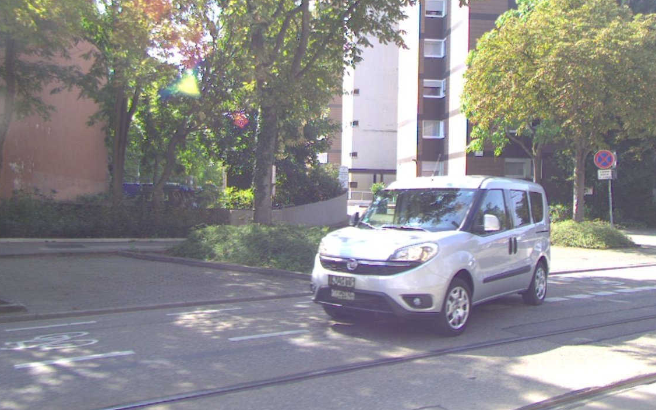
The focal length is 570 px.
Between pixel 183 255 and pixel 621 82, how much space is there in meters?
17.1

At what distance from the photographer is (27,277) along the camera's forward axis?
9335 mm

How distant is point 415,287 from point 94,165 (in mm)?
36228

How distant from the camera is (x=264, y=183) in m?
13.3

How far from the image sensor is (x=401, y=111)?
43896 millimetres

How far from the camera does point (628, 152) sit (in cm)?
2935

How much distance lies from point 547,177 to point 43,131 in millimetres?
29772

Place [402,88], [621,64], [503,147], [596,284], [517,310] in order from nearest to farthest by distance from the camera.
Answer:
[517,310]
[596,284]
[621,64]
[503,147]
[402,88]

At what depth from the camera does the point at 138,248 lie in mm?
13148

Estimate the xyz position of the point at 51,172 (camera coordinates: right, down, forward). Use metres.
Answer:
(-14.67, -1.67, 29.68)

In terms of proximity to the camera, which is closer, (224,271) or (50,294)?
(50,294)

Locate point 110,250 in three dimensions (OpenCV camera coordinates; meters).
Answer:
(-5.07, 1.01, 13.12)

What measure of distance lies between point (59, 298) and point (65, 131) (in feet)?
87.9

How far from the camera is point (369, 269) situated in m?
6.43

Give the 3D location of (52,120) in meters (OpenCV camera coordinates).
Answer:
(-14.58, -4.30, 29.56)

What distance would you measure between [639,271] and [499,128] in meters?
20.0

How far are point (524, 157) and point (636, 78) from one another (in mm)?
19192

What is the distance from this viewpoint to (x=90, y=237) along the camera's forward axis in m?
15.4

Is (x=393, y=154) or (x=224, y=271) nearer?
(x=224, y=271)

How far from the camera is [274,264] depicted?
10.9 metres

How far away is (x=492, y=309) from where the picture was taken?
25.3 ft

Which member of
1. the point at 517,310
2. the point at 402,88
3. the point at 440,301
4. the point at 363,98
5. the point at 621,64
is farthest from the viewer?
the point at 363,98

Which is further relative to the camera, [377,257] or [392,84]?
[392,84]
